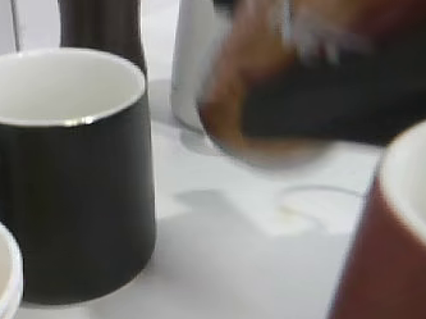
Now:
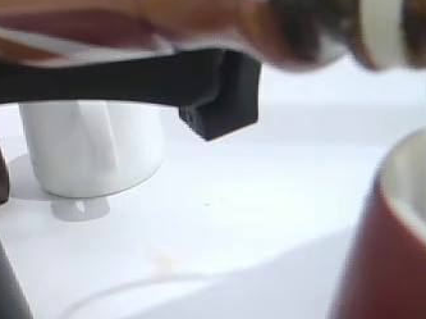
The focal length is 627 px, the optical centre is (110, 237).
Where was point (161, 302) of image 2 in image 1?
[275, 249]
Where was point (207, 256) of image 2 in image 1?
[328, 220]
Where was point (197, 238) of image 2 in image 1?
[320, 201]
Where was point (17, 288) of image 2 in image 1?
[151, 198]
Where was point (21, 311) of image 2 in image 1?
[149, 219]
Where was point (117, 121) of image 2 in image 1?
hidden
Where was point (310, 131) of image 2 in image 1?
out of view
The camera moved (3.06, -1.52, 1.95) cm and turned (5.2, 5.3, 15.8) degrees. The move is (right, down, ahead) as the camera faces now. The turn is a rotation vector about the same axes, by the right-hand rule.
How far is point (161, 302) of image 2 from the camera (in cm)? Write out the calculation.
Match in image 1: (275, 249)
Lens distortion: small
Without the rotation = (275, 249) rotated by (-5.2, -5.3, -15.8) degrees = (220, 268)
Disparity in x = 220 − 161 = 59 px
Pixels from centre = 220 − 110 = 110 px
Depth = (focal length × move right − pixels from centre × move ahead) / disparity = (627 × 3.06 − 110 × 1.95) / 59 = (1918.62 − 214.5) / 59 = 1704.12 / 59 = 28.9 cm
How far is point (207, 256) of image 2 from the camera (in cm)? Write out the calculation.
Match in image 1: (328, 220)
Lens distortion: small
Without the rotation = (328, 220) rotated by (-5.2, -5.3, -15.8) degrees = (260, 227)
Disparity in x = 260 − 207 = 53 px
Pixels from centre = 260 − 110 = 150 px
Depth = (focal length × move right − pixels from centre × move ahead) / disparity = (627 × 3.06 − 150 × 1.95) / 53 = (1918.62 − 292.5) / 53 = 1626.12 / 53 = 30.7 cm
